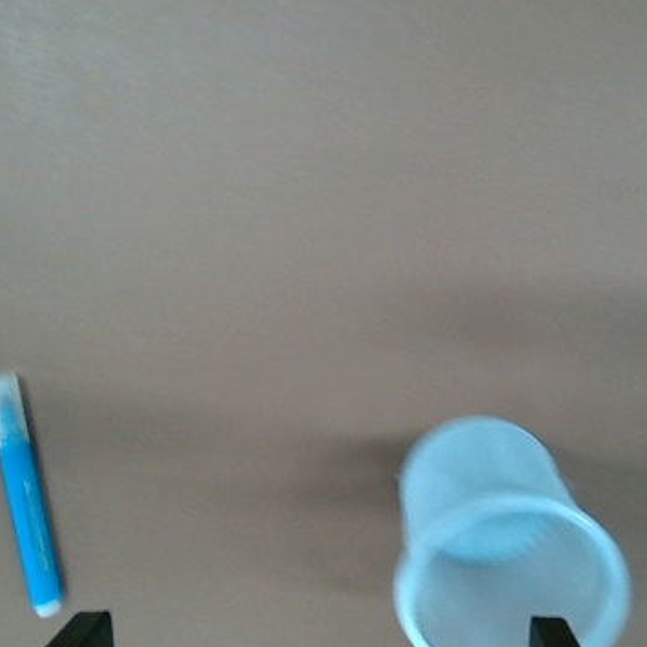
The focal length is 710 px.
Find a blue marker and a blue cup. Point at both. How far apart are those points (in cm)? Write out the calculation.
Blue marker: at (4, 401), depth ≈ 35.5 cm
Blue cup: at (503, 551), depth ≈ 37.3 cm
Difference across the image ≈ 26.8 cm
Depth difference = 37.3 − 35.5 = 1.8 cm
Straight-line distance = √(difference across the image² + depth difference²) = √(26.8² + 1.8²) = 26.9 cm
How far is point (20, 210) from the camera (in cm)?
33.4
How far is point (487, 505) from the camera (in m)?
0.270
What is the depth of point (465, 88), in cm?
31.9
